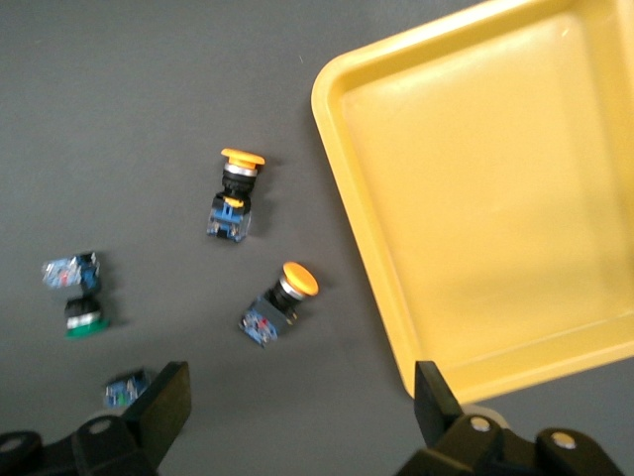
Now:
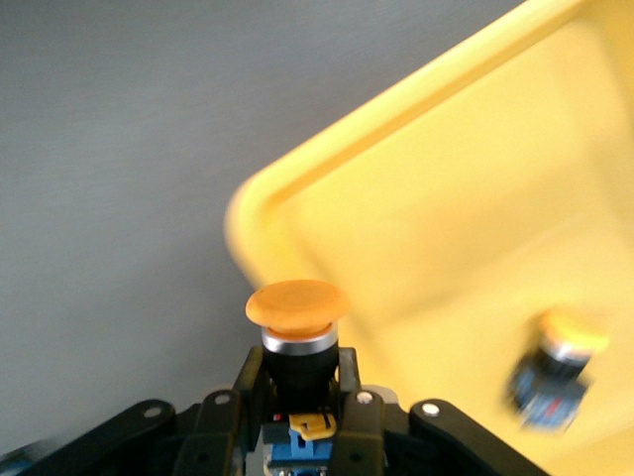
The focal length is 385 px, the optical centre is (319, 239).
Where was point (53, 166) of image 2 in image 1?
[185, 28]
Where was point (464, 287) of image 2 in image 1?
[457, 190]
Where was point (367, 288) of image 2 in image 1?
[386, 174]
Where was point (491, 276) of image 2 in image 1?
[479, 186]
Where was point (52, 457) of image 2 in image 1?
on the gripper
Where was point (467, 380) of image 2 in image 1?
[445, 271]
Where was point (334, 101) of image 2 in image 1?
[395, 29]
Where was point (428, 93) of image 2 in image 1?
[462, 28]
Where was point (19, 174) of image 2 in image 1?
[158, 28]
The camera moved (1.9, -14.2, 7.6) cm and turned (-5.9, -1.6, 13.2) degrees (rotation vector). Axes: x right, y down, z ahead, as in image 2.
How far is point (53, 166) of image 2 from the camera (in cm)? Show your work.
Same point in image 1: (185, 28)
Lens distortion: small
Corrected for the turn = (185, 28) rotated by (5.9, 1.6, -13.2) degrees = (138, 14)
Parallax in y = 14 - 166 = -152 px
Pixels from centre = 14 - 239 = -225 px
Depth = (focal length · move down - pixels from centre · move ahead) / parallax = (385 · (-14.2) - (-225) · 7.6) / (-152) = (-5467 - (-1710)) / (-152) = -3757 / (-152) = 24.7 cm
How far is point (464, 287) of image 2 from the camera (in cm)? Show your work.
Same point in image 1: (457, 190)
Lens distortion: small
Corrected for the turn = (457, 190) rotated by (5.9, 1.6, -13.2) degrees = (452, 116)
Parallax in y = 116 - 287 = -171 px
Pixels from centre = 116 - 239 = -123 px
Depth = (focal length · move down - pixels from centre · move ahead) / parallax = (385 · (-14.2) - (-123) · 7.6) / (-171) = (-5467 - (-934.8)) / (-171) = -4532.2 / (-171) = 26.5 cm
